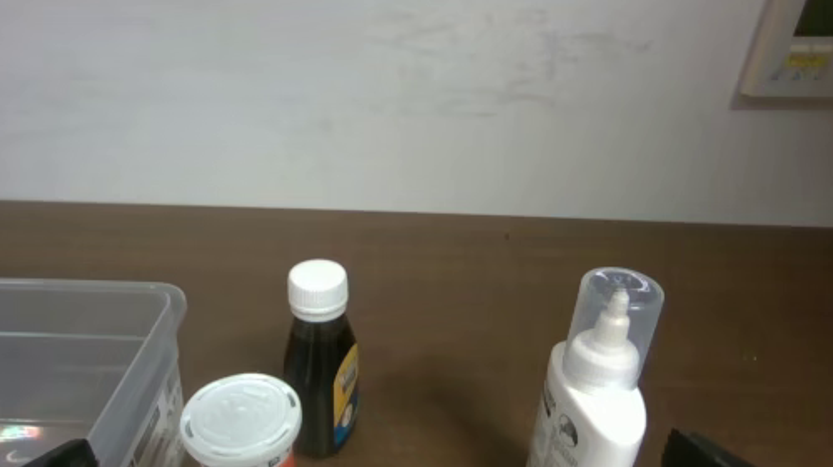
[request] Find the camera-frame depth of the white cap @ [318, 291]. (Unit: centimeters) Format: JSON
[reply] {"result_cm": 26.1}
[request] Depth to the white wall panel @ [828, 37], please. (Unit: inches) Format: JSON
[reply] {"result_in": 19.3}
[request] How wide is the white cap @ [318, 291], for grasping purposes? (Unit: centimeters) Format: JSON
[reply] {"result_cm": 2.9}
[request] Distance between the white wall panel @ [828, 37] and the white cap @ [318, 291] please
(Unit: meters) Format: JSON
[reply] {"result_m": 0.550}
